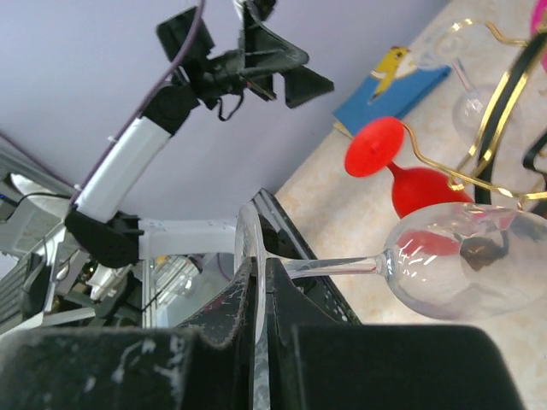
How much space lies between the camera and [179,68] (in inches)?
18.88

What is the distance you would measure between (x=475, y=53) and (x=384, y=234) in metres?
0.418

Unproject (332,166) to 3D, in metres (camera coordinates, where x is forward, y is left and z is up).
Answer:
(0.809, -0.141, 0.099)

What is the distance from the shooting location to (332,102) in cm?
91.7

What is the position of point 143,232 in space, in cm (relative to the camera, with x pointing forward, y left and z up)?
(56.7, 22.1, -4.2)

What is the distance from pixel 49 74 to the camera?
2.264ft

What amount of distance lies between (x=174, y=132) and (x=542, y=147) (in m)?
0.444

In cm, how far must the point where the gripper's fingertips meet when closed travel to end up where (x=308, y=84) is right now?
38.8

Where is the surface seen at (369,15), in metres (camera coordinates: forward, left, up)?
(0.832, -0.242, 0.483)

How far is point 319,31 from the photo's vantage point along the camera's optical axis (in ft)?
2.673

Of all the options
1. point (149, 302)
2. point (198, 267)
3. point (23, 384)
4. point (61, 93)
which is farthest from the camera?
point (149, 302)

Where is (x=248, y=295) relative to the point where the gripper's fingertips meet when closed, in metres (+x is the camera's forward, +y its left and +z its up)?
(-0.058, 0.003, -0.004)

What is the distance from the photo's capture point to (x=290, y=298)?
8.9 centimetres

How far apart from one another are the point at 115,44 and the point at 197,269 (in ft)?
2.030

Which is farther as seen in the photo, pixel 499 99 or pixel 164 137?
pixel 164 137

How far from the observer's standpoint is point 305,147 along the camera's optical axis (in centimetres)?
96.2

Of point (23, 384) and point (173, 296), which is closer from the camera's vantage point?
point (23, 384)

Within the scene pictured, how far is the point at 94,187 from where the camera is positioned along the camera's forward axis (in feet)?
1.657

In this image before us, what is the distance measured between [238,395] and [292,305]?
1.22 inches

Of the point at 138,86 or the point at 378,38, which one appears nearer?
the point at 138,86

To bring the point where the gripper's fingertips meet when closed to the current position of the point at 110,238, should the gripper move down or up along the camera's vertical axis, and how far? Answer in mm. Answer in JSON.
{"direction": "down", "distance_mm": 29}

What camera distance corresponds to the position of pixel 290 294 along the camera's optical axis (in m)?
0.092

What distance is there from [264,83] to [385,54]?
1.959 feet

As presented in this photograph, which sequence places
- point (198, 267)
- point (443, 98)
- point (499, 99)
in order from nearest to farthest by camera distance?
point (499, 99) < point (443, 98) < point (198, 267)

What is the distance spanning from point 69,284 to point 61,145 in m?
0.337

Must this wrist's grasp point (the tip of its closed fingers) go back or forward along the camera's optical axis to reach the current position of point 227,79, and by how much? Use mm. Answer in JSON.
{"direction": "forward", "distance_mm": 322}

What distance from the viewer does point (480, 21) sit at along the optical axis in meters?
0.668
